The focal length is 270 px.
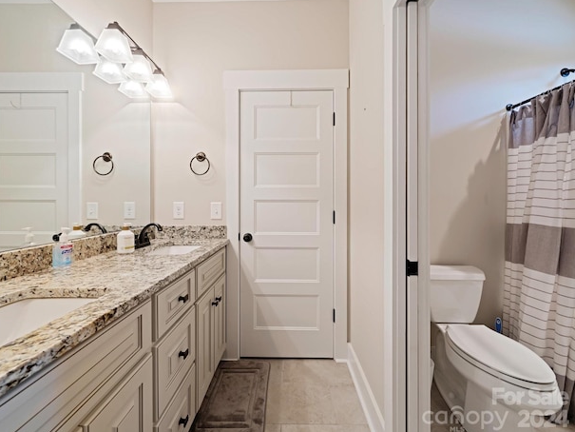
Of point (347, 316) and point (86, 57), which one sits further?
point (347, 316)

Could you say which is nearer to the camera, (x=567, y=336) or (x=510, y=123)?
(x=567, y=336)

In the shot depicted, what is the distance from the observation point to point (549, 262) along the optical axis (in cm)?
159

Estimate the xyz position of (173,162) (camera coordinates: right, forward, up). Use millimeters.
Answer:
(-902, 2112, 426)

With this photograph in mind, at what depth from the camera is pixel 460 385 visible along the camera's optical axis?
1.55m

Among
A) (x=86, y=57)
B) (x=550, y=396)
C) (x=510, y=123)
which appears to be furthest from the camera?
(x=510, y=123)

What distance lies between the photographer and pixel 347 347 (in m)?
2.07

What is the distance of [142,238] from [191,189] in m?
0.51

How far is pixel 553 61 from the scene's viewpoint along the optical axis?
6.33 ft

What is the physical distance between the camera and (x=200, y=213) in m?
2.12

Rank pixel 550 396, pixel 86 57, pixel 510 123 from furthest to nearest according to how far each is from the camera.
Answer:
pixel 510 123 > pixel 86 57 > pixel 550 396

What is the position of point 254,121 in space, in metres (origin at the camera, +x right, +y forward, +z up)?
(-0.26, 2.08, 0.74)

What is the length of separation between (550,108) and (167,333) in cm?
241

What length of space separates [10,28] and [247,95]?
1.31 m

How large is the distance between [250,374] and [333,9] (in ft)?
9.09

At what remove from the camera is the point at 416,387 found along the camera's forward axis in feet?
3.73

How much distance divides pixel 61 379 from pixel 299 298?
1677 mm

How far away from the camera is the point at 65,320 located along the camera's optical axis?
0.64 metres

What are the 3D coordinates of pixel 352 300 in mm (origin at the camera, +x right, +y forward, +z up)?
(482, 2009, -627)

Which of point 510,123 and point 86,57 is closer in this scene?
point 86,57

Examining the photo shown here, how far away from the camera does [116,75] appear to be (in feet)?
5.45

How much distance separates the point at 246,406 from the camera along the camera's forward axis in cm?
157

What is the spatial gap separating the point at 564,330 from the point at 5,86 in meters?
2.91
